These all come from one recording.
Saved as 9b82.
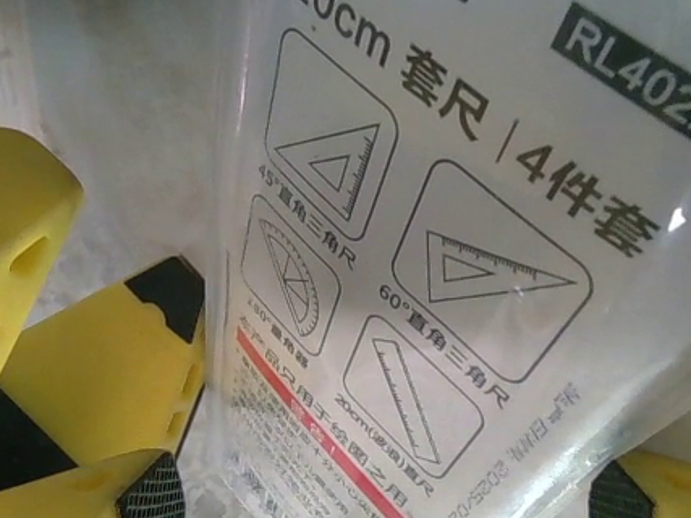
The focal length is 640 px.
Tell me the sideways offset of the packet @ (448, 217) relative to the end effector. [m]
right: 0.008

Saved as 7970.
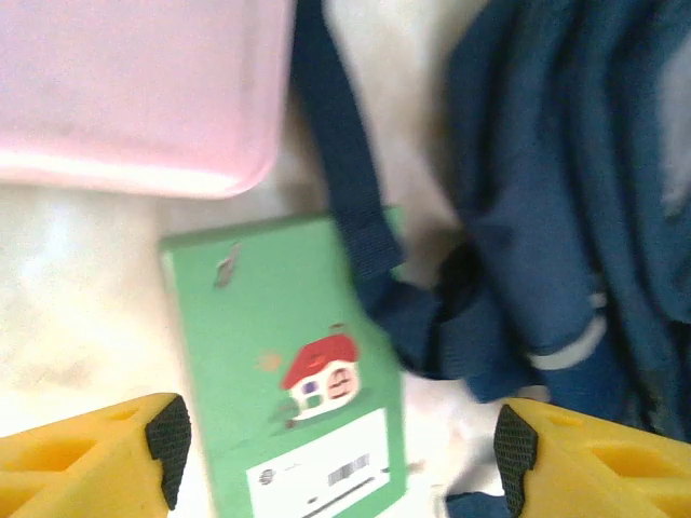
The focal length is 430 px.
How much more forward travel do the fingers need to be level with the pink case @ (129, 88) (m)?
0.045

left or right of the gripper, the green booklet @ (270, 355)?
left

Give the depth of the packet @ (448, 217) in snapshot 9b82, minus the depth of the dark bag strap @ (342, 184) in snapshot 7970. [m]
-0.070

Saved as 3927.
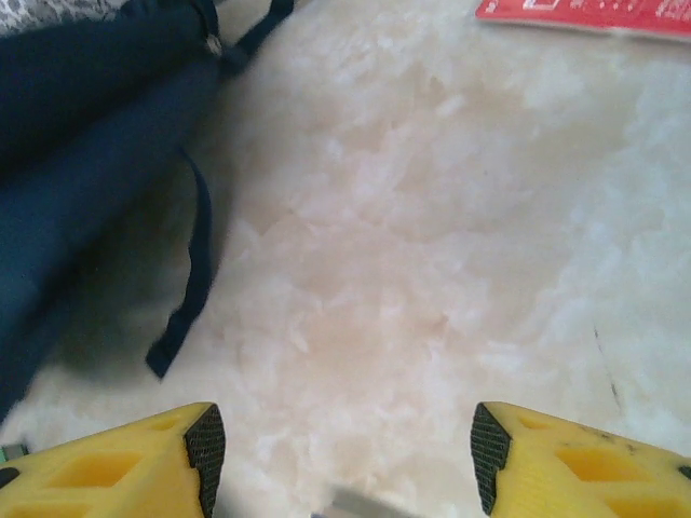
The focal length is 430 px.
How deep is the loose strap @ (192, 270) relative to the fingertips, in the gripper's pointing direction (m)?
0.221

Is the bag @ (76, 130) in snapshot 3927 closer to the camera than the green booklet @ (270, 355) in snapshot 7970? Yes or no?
No.

